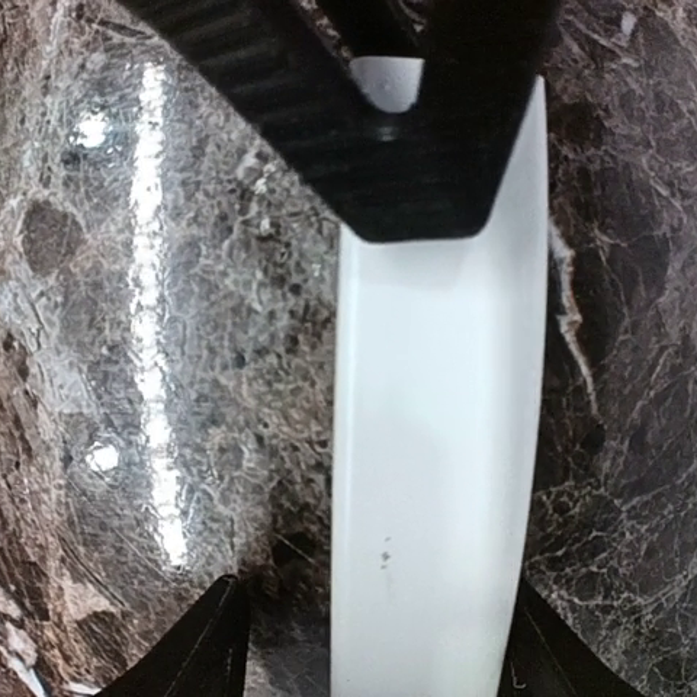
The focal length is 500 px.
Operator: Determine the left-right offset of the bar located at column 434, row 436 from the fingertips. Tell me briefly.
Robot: Probably 0.8 cm right.
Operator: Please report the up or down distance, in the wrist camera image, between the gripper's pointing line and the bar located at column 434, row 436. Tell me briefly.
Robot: Jog 4.9 cm up.
